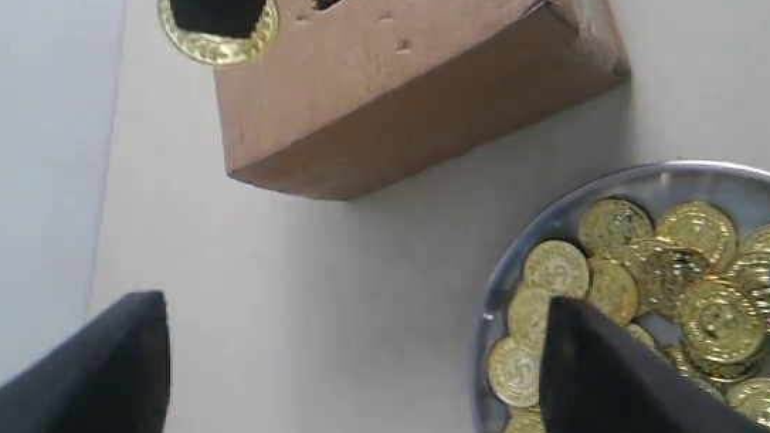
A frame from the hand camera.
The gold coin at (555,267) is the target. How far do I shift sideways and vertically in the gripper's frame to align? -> 3.8 in to the right; 4.0 in down
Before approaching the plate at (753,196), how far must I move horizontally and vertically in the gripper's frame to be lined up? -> 6.7 in to the right; 2.0 in down
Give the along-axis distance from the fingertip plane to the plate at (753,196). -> 7.0 in
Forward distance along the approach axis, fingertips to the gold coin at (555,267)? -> 8.1 in
